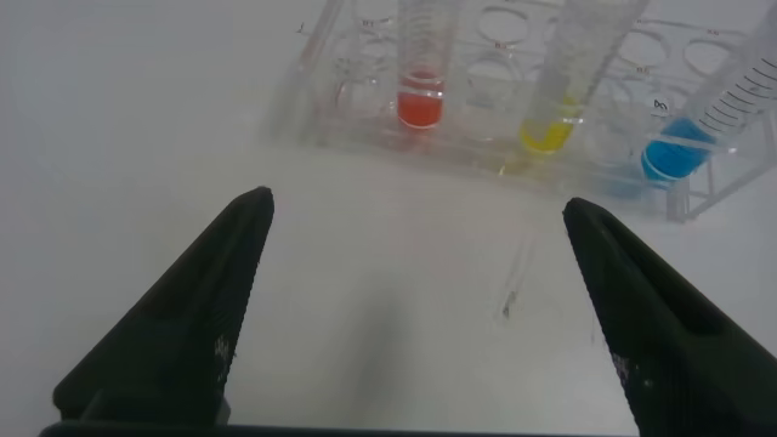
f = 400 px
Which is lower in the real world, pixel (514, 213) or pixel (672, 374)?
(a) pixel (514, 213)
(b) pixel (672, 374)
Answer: a
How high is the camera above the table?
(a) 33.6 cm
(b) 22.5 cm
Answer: b
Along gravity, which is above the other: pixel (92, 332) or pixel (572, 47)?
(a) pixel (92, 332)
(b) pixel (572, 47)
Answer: b
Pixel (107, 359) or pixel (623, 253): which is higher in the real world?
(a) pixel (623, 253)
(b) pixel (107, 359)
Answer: b
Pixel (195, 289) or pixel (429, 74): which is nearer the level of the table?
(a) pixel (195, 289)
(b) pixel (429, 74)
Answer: b
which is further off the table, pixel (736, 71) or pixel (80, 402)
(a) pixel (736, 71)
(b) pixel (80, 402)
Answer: b
